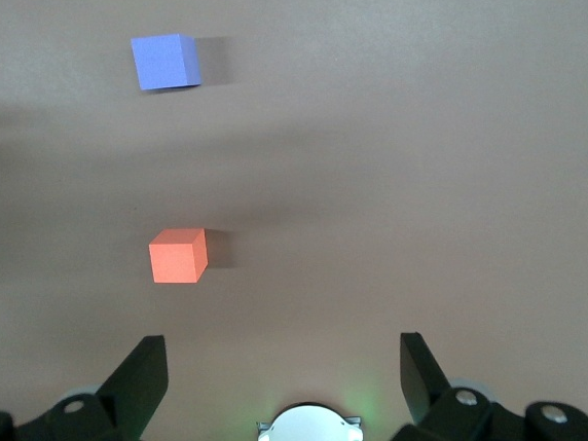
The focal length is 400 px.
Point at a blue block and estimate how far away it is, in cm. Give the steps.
Position in the image: (164, 58)
Endpoints: (135, 64), (198, 58)
Apparent span = √((198 − 135)² + (64 − 58)²) = 63 px
Real span ≈ 7.8 cm
Distance from the camera = focal length × real span ÷ apparent span = 400 × 7.8 ÷ 63 = 49.5 cm
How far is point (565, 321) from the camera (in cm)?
63.0
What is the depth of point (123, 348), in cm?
66.9
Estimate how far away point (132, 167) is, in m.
0.574
